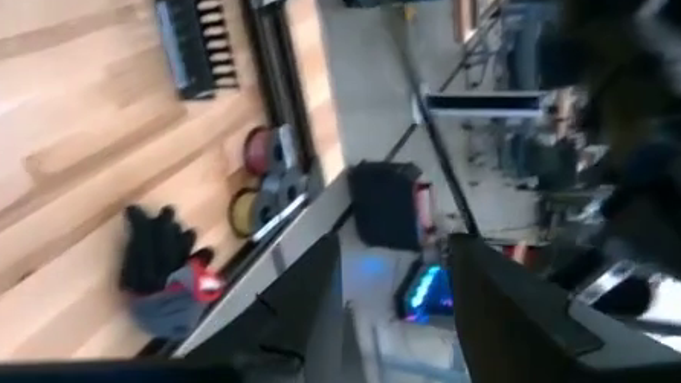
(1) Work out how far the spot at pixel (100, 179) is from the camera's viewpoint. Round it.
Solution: 46 cm
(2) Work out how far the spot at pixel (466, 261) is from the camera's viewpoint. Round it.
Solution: 9 cm
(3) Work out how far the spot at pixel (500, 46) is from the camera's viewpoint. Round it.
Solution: 516 cm
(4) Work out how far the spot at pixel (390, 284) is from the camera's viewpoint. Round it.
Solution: 392 cm
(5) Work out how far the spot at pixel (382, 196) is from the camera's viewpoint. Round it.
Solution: 306 cm
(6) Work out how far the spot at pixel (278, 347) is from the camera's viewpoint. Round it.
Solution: 6 cm
